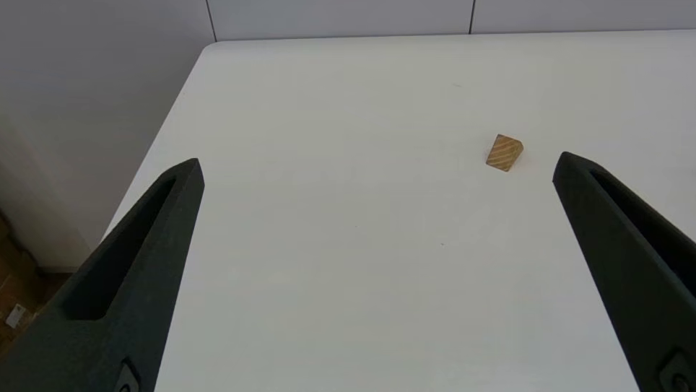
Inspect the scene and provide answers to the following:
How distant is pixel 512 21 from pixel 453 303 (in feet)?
1.69

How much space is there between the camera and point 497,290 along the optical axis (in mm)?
376

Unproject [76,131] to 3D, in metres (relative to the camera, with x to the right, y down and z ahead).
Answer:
(-0.504, -0.121, 0.862)

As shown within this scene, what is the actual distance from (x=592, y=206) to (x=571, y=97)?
539 millimetres

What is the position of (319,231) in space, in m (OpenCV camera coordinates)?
(-0.026, 0.032, 0.427)

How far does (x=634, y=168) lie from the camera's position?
1.569 ft

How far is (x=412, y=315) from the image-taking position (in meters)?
0.36

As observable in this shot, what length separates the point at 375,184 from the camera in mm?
472

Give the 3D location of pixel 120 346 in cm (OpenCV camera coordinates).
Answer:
(-3.6, 2.4, 7.3)

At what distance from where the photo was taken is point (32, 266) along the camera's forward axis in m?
1.25

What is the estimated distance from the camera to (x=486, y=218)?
43.4 cm

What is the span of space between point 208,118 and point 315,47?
0.718ft

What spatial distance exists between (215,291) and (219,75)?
1.194ft

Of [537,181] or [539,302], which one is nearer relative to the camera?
[539,302]

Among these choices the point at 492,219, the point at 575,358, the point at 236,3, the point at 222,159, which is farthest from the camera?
the point at 236,3

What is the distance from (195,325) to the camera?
1.179 feet

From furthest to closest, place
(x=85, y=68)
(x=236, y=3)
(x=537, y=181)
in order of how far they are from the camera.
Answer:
(x=85, y=68) → (x=236, y=3) → (x=537, y=181)

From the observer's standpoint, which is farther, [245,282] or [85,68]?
[85,68]

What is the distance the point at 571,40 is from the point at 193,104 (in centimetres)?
55.4

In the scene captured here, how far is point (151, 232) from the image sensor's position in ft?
0.30

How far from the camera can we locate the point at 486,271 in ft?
1.28

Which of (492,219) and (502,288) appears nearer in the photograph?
(502,288)

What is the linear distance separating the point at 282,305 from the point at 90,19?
60.1 centimetres
